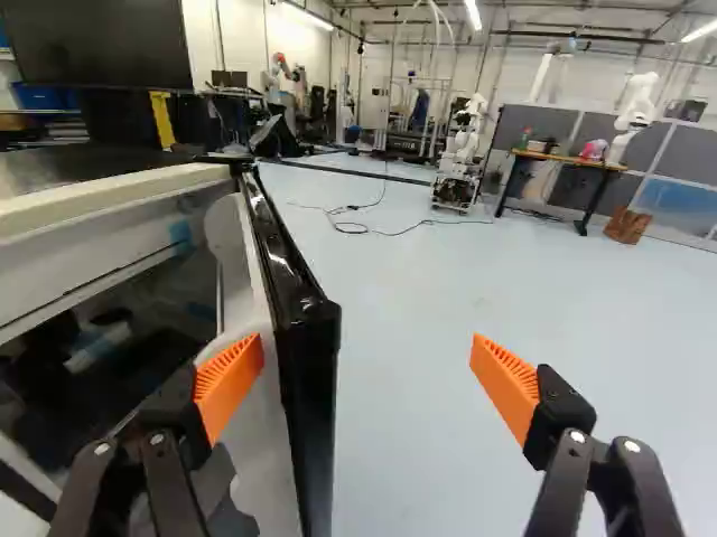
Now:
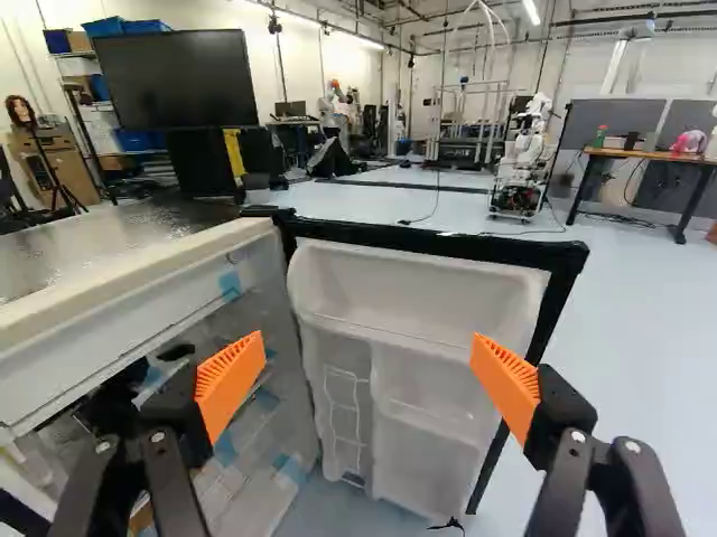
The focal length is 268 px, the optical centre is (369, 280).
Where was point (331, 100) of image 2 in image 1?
[275, 74]
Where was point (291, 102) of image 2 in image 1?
[231, 71]
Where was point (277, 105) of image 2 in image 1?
[214, 73]
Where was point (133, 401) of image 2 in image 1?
[66, 364]
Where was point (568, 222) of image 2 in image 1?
[496, 215]
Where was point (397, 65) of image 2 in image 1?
[346, 49]
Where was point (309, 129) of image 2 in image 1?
[251, 103]
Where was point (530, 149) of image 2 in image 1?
[467, 145]
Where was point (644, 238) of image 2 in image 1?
[556, 232]
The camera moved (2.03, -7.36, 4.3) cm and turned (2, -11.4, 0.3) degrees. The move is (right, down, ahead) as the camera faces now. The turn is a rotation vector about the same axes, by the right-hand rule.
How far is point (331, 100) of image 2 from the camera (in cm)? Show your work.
Match in image 1: (275, 74)
Lens distortion: small
With the camera's turn undone = (275, 74) rotated by (-2, 11.4, -0.3) degrees = (332, 98)
Disparity in y = 98 − 100 = -2 px, too small to triangulate
Depth ≈ 515.4 cm
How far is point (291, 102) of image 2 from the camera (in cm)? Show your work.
Match in image 1: (231, 71)
Lens distortion: small
With the camera's turn undone = (231, 71) rotated by (-2, 11.4, -0.3) degrees = (294, 101)
Disparity in x = 294 − 291 = 3 px, too small to triangulate
Depth ≈ 607.5 cm
